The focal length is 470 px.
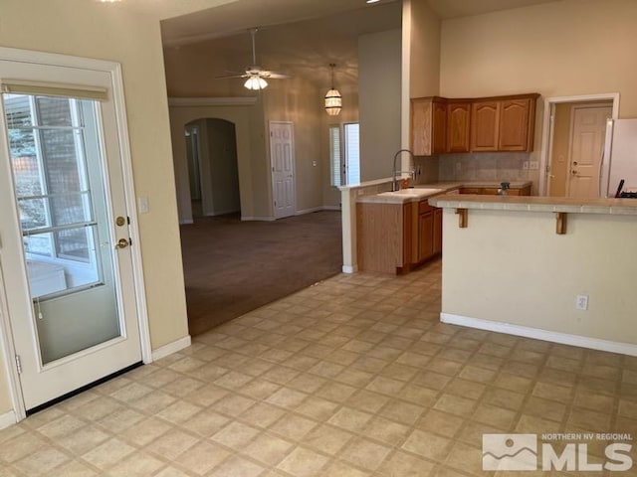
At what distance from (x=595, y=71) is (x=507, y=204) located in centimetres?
401

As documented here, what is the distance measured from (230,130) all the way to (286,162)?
89.6 inches

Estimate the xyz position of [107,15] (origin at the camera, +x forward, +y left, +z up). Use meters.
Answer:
(2.88, 1.29, 1.37)

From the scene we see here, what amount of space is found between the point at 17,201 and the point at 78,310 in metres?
0.78

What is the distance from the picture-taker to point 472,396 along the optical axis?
8.94ft

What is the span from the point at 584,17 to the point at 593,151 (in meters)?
2.53

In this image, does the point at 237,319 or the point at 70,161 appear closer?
the point at 70,161

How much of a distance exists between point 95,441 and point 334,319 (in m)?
2.10

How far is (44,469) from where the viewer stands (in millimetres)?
2215

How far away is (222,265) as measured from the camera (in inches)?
244

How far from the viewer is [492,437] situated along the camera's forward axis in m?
2.33

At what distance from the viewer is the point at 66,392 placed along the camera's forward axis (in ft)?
9.36

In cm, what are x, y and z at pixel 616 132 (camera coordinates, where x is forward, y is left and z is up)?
(557, -354, 126)

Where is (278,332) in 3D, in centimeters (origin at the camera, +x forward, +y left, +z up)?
(379, 33, -76)

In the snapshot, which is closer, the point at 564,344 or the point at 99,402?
the point at 99,402

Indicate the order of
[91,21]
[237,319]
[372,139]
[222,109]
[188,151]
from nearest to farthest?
[91,21]
[237,319]
[372,139]
[222,109]
[188,151]

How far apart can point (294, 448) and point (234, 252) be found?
488 cm

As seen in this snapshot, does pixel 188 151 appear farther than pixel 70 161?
Yes

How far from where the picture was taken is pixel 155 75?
3.19 meters

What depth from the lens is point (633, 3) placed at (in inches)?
226

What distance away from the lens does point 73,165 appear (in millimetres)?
2871

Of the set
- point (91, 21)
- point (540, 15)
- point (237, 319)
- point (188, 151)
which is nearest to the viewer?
point (91, 21)

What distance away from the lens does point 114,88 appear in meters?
2.94
